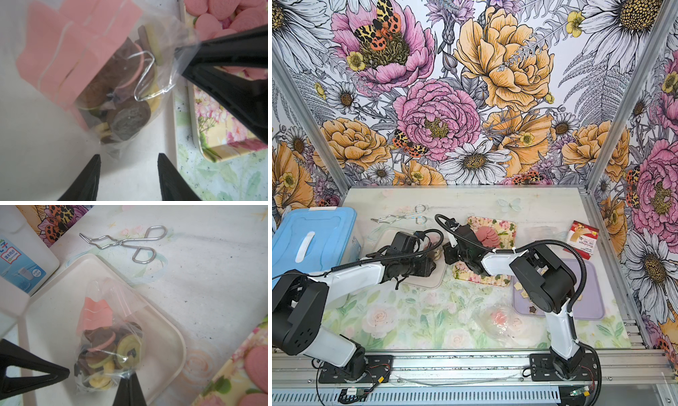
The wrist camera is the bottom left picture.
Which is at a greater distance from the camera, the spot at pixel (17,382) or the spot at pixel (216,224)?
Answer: the spot at pixel (216,224)
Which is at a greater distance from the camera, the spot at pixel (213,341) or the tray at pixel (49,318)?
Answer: the tray at pixel (49,318)
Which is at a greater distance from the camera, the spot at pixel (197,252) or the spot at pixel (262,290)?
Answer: the spot at pixel (197,252)
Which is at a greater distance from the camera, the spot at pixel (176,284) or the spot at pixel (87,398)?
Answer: the spot at pixel (176,284)
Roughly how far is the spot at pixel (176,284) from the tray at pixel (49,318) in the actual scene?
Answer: approx. 24.9 cm
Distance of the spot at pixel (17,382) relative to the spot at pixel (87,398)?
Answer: approx. 8.3 cm
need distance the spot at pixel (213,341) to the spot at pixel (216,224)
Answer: approx. 21.0 cm
